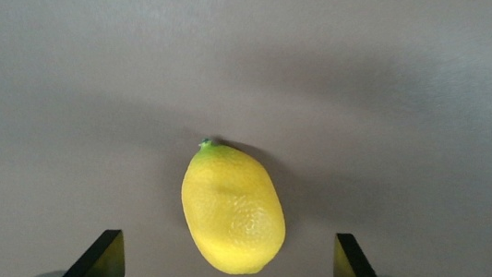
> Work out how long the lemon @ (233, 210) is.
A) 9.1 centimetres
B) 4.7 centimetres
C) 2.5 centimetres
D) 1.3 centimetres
A)
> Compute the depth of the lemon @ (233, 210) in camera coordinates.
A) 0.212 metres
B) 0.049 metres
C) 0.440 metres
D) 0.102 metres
A)
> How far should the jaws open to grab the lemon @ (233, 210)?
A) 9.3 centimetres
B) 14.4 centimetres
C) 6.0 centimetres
C)
